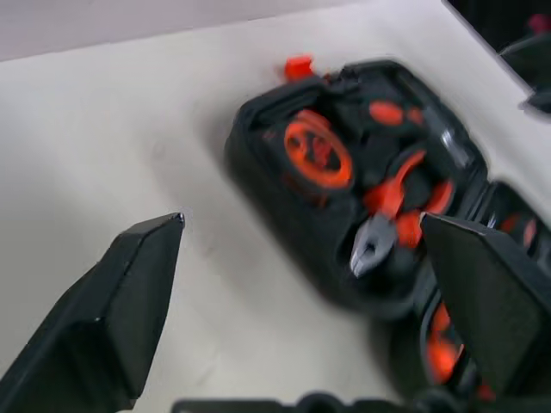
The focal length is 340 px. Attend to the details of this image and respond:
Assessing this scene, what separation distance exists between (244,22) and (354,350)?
0.760 ft

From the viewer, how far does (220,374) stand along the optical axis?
138mm

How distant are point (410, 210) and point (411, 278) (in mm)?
53

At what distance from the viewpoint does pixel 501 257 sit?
6.9 centimetres

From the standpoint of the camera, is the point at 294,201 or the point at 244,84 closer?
the point at 294,201

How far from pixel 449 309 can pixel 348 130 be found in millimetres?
161

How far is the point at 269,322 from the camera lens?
16.1cm

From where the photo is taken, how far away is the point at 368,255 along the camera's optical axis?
0.187m

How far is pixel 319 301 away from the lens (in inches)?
7.03

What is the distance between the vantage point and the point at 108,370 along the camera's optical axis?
0.063m

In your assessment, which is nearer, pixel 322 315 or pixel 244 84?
pixel 322 315

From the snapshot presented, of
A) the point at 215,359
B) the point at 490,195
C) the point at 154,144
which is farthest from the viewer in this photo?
the point at 490,195

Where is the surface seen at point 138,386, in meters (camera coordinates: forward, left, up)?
(0.069, 0.028, -0.037)

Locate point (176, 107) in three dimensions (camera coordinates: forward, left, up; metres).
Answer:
(0.187, 0.053, 0.055)

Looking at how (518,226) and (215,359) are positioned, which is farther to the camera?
(518,226)

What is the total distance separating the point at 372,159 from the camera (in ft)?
0.733

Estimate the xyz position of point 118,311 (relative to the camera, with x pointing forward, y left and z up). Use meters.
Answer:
(0.062, 0.028, -0.019)

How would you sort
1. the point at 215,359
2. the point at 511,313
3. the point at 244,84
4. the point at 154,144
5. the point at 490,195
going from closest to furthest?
the point at 511,313, the point at 215,359, the point at 154,144, the point at 244,84, the point at 490,195

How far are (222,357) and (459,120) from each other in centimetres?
29.2

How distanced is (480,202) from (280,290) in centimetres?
18.6

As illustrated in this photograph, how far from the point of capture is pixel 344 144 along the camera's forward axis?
0.219 meters

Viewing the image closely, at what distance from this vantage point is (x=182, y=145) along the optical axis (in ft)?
0.588

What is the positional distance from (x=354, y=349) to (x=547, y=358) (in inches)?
4.91
